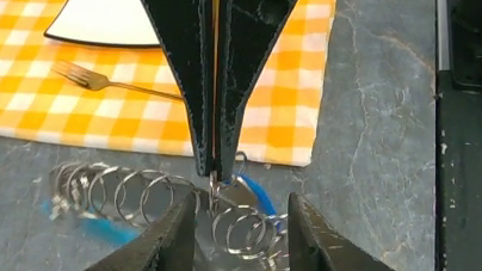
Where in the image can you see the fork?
(113, 82)
